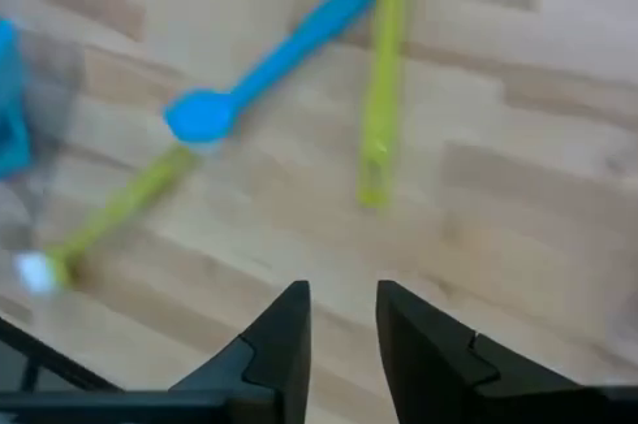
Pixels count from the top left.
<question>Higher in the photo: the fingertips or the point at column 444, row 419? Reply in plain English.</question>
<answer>In the photo, the fingertips appear higher than the point at column 444, row 419.</answer>
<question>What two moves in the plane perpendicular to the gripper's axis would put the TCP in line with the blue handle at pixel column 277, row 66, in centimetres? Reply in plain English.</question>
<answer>In gripper coordinates, pointing the fingers straight at the blue handle at pixel column 277, row 66 calls for a shift of 3.5 centimeters to the left and 5.9 centimeters up.</answer>
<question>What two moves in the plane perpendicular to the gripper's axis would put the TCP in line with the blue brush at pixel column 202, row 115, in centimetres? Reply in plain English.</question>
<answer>The sideways and vertical offset from the gripper's axis to the blue brush at pixel column 202, row 115 is 8.7 centimeters to the left and 2.8 centimeters up.</answer>
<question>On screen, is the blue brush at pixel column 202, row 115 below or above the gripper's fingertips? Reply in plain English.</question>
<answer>In the frame, the blue brush at pixel column 202, row 115 is above the gripper's fingertips.</answer>
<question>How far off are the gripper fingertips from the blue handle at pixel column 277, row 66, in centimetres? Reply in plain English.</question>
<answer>The separation between the fingertips and the blue handle at pixel column 277, row 66 measures 23.6 centimeters.</answer>
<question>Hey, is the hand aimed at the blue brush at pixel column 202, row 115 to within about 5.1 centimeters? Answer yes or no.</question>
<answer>no</answer>
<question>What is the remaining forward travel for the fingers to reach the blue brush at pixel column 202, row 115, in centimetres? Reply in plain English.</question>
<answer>The forward offset of the blue brush at pixel column 202, row 115 from the gripper's fingertips along the tool axis is 20.9 centimeters.</answer>
